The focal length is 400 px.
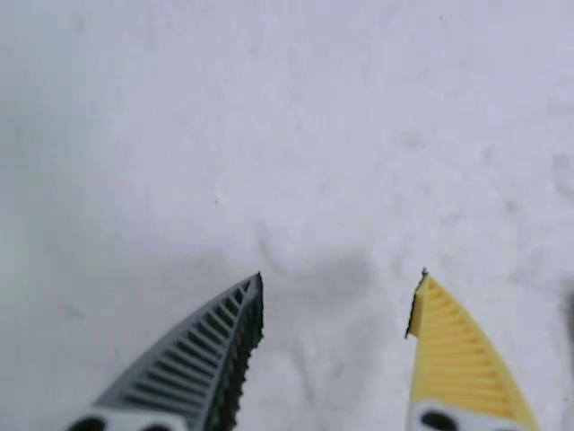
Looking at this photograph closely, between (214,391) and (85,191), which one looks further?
(85,191)

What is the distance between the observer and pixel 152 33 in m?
0.16

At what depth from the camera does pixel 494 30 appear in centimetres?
14.9

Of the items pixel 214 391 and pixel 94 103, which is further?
pixel 94 103

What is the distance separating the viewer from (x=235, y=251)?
5.71 inches

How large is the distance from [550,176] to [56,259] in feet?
0.58

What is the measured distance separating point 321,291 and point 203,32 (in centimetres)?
10.7

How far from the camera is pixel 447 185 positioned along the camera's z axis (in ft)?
0.47

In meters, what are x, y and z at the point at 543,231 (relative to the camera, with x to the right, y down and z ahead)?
(0.088, 0.005, 0.139)

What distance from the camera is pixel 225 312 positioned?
0.11 meters

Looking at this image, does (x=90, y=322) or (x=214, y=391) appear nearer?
(x=214, y=391)

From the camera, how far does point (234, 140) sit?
0.15 m

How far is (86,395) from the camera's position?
0.14 meters

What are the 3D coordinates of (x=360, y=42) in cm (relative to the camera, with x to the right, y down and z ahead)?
(2.8, -6.5, 15.1)

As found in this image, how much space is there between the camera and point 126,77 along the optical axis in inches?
6.12

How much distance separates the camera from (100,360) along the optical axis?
0.470 feet

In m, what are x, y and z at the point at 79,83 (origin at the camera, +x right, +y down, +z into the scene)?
(-0.080, -0.051, 0.156)

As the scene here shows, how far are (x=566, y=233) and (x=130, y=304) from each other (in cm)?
15.3

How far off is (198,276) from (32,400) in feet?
0.24

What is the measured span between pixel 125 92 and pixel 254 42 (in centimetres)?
5.3

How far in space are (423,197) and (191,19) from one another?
0.11 meters
